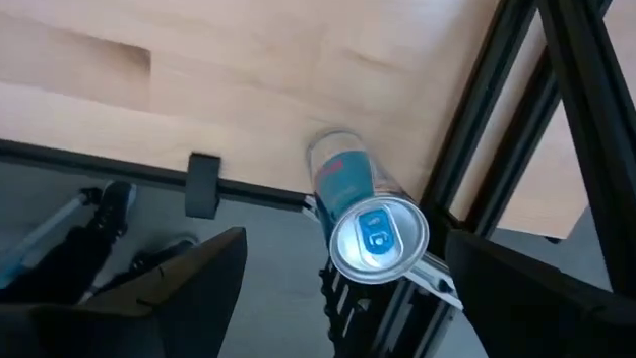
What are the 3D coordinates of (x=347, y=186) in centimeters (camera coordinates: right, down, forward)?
(1.6, 0.4, 18.0)

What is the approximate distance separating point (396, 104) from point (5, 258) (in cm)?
132.8

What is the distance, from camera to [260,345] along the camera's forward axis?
1450mm

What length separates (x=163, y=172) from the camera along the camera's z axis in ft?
0.915

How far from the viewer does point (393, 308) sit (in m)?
0.355

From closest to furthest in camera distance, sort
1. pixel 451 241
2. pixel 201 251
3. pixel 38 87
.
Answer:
pixel 201 251
pixel 451 241
pixel 38 87

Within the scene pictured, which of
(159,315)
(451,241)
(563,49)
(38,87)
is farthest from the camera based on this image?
(38,87)

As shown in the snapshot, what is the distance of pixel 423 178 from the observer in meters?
0.312

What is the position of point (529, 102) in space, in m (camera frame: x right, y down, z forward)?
(0.182, -0.066, 0.283)

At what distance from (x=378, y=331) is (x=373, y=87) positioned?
0.262 m

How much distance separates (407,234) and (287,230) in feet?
3.525

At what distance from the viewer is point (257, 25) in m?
0.243

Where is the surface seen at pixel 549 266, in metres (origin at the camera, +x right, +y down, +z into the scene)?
(0.055, 0.021, 0.077)

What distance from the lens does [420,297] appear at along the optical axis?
14.04 inches

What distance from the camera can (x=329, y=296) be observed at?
0.493 metres

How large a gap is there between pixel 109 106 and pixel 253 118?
0.111 m

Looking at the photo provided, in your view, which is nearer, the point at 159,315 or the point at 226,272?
the point at 159,315

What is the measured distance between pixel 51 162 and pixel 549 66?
1.364 feet

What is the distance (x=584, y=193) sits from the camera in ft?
1.104

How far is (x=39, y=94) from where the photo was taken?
0.799ft

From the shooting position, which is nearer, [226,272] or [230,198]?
[226,272]

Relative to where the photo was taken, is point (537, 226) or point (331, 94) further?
point (537, 226)

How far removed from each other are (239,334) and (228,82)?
140.0 cm
